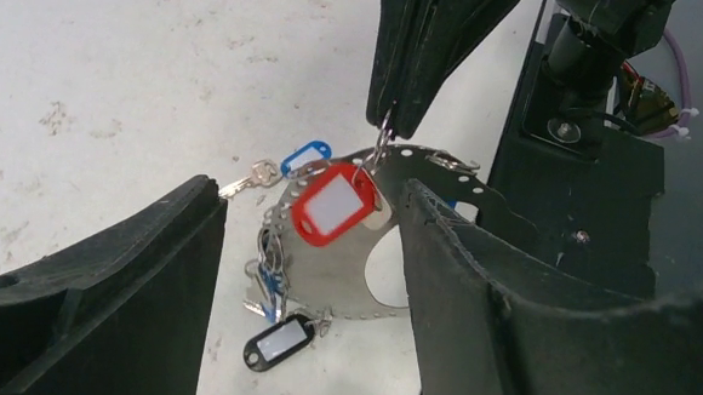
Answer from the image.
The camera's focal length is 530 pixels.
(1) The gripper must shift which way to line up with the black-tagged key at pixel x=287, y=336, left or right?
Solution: left
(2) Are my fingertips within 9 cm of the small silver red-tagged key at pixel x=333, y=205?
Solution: Yes
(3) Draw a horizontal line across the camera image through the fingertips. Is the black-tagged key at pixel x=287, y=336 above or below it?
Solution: Below
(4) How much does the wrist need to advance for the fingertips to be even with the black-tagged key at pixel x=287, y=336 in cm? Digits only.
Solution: 2.8
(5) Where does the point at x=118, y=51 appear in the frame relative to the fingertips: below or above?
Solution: Above
